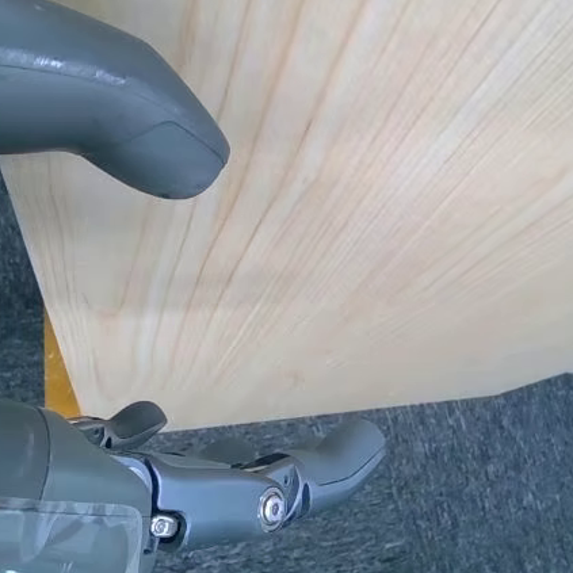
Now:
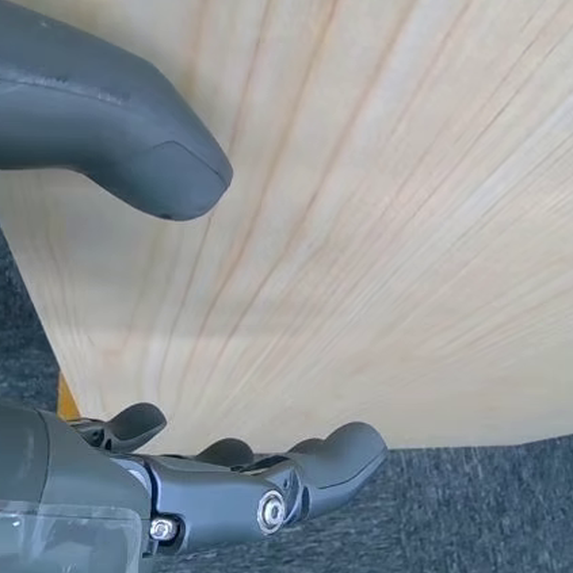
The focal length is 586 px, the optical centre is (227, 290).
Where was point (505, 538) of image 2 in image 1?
[491, 484]
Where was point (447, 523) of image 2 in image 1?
[436, 475]
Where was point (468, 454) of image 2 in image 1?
[450, 407]
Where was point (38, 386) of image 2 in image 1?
[23, 375]
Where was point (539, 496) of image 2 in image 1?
[520, 442]
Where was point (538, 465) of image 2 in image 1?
[517, 412]
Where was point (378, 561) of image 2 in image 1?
[372, 517]
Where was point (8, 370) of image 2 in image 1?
out of view
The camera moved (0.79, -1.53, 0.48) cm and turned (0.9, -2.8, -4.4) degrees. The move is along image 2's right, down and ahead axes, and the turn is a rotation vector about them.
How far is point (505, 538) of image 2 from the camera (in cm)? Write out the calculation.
Match in image 1: (491, 484)
Lens distortion: small
With the camera's turn undone = (491, 484) rotated by (-0.9, 2.8, 4.4) degrees = (511, 520)
Parallax in y = 520 - 538 = -18 px
Pixels from centre = 520 - 290 = 230 px
Depth = (focal length * move down - pixels from centre * move ahead) / parallax = (586 * (-1.53) - 230 * 0.48) / (-18) = (-896.58 - 110.4) / (-18) = -1006.98 / (-18) = 55.9 cm
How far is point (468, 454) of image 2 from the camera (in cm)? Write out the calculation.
Match in image 1: (450, 407)
Lens distortion: small
With the camera's turn undone = (450, 407) rotated by (-0.9, 2.8, 4.4) degrees = (474, 437)
Parallax in y = 437 - 454 = -17 px
Pixels from centre = 437 - 290 = 147 px
Depth = (focal length * move down - pixels from centre * move ahead) / parallax = (586 * (-1.53) - 147 * 0.48) / (-17) = (-896.58 - 70.56) / (-17) = -967.14 / (-17) = 56.9 cm
